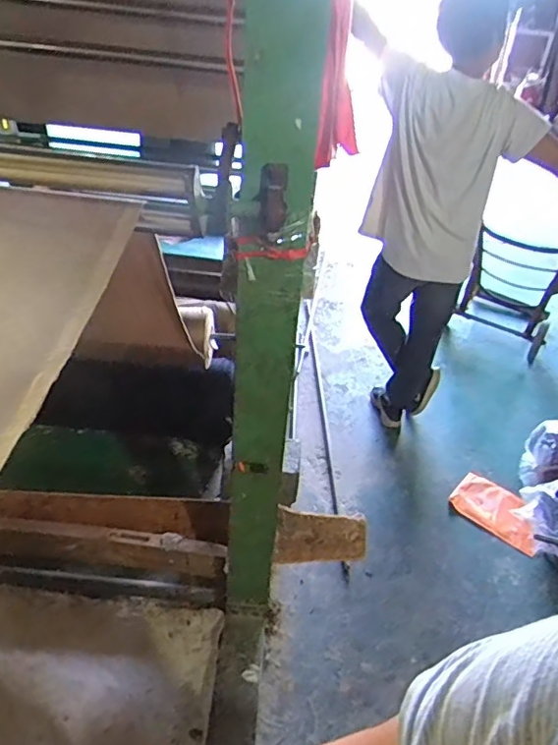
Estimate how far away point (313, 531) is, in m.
1.679
